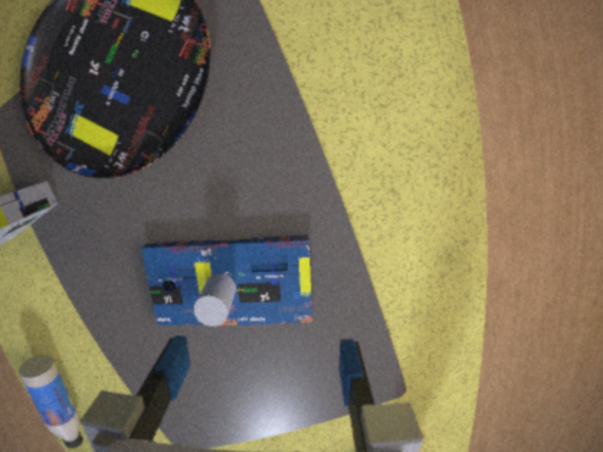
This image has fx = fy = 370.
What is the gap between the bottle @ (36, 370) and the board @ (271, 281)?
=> 17cm
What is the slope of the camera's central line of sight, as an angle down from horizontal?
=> 74 degrees
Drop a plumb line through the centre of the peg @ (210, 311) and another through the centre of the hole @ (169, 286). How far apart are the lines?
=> 5cm
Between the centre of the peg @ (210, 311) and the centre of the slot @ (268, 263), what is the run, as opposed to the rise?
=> 5cm
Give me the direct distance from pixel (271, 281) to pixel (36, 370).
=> 31cm
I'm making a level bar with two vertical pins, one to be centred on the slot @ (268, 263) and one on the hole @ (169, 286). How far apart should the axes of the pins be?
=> 10cm
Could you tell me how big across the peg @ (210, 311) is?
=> 3cm
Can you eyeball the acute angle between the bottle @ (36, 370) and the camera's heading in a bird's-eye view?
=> 1 degree
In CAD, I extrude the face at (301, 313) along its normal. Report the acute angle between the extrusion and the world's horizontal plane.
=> 90 degrees
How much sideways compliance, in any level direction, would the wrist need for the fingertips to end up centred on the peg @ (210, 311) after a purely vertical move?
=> 6cm
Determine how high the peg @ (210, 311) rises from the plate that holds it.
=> 4cm
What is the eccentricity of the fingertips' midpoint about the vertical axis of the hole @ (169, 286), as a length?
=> 11cm
